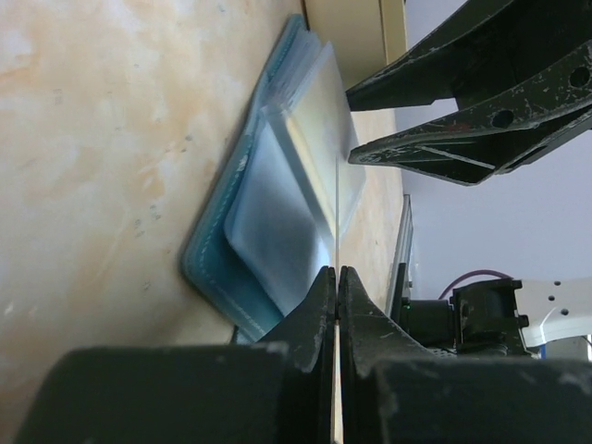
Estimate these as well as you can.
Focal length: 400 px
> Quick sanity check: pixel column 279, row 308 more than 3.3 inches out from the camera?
Yes
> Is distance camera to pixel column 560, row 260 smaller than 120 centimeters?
Yes
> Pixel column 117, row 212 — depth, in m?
0.099 meters
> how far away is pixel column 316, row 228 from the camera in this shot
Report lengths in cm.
20.6 centimeters
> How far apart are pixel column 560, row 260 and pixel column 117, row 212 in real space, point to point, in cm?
84.4 centimeters
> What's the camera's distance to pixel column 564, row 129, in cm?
16.4 centimeters
